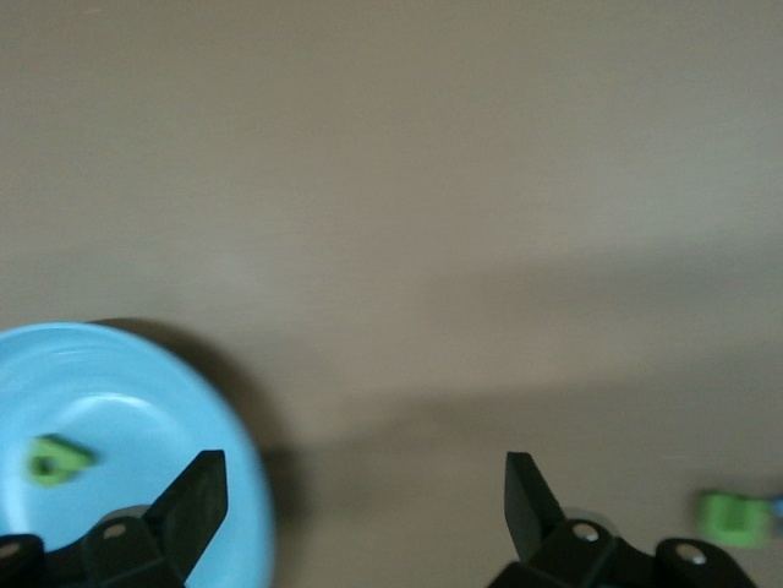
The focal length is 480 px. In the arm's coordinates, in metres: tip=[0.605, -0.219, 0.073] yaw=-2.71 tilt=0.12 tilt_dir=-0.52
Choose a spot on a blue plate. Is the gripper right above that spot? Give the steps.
Blue plate: at (93, 385)
Spot straight below the gripper: (386, 422)
Offset right in the picture ≈ -0.155 m
Offset up in the picture ≈ 0.021 m
Picture right, in the arm's axes = (cos(yaw), sin(yaw)) = (cos(-2.71), sin(-2.71)) = (-0.908, -0.418)
Picture up, in the arm's axes = (-sin(yaw), cos(yaw)) = (0.418, -0.908)
Move = offset right × picture right + offset up × picture up = -0.155 × (-0.908, -0.418) + 0.021 × (0.418, -0.908) = (0.150, 0.046) m
New position = tip + move = (0.605, -0.219) + (0.150, 0.046) = (0.755, -0.173) m
Distance to move = √(0.150² + 0.046²) = 0.157 m
Lined up (within 0.02 m)? 0.157 ≥ 0.02, so no
